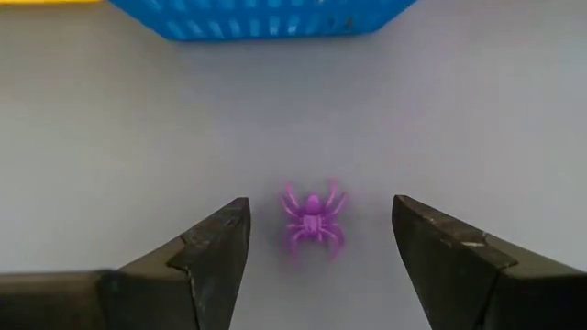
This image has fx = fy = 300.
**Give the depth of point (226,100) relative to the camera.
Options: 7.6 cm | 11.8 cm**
11.8 cm

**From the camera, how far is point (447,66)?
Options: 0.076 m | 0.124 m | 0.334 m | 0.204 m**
0.124 m

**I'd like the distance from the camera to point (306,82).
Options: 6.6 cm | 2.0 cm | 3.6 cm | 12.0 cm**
12.0 cm

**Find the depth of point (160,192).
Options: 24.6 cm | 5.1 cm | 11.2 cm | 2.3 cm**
11.2 cm

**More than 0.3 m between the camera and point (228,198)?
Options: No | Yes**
No

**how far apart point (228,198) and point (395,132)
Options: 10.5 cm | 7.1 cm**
7.1 cm

